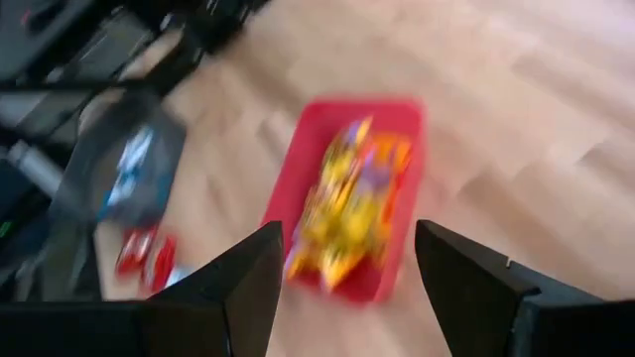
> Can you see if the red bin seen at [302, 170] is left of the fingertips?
Yes.
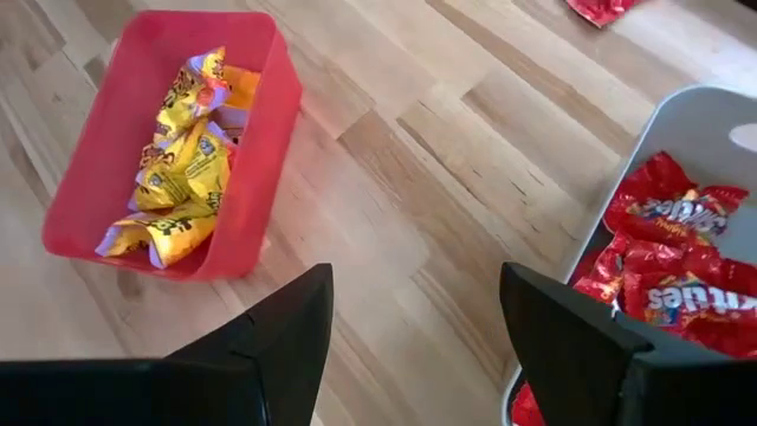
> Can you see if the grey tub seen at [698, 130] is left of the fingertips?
No.
